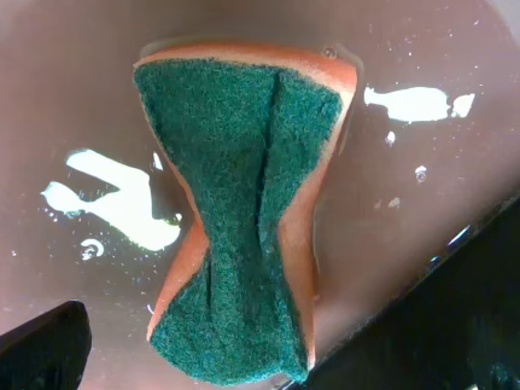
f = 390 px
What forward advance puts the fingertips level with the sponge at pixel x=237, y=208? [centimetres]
1.5 centimetres
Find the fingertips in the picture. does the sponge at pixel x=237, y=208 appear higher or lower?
higher
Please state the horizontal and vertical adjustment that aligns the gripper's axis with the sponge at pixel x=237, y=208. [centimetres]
left 1.0 centimetres, up 2.4 centimetres
